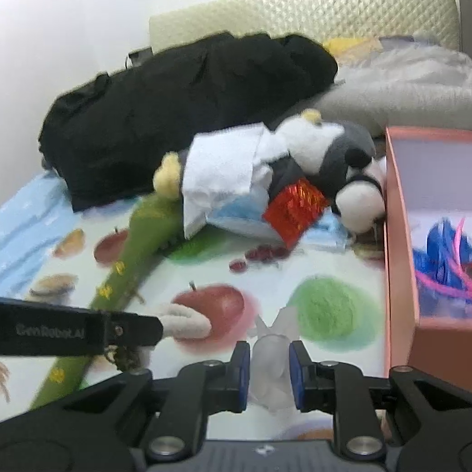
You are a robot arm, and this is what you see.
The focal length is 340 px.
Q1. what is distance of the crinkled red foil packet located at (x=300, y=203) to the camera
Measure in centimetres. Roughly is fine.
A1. Its depth is about 42 centimetres.

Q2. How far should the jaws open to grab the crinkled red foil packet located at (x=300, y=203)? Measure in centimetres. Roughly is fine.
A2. Close to 6 centimetres.

